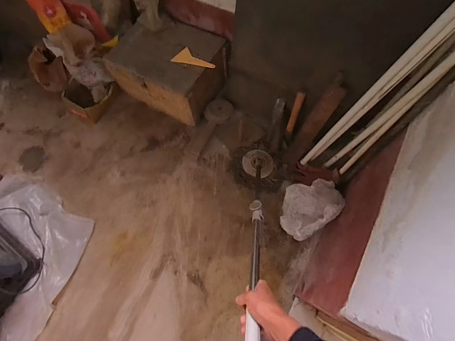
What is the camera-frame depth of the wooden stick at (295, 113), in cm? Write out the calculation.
Opposite edges: (302, 91), (288, 134)
Physical span parallel to the image plane ~ 20.4 cm
Span in pixels = sqrt((302 - 288)**2 + (134 - 91)**2) = 45 px
Focal length ~ 230 px
Depth = focal length * physical span / span in pixels = 230 * 20.4 / 45 = 104.3 cm
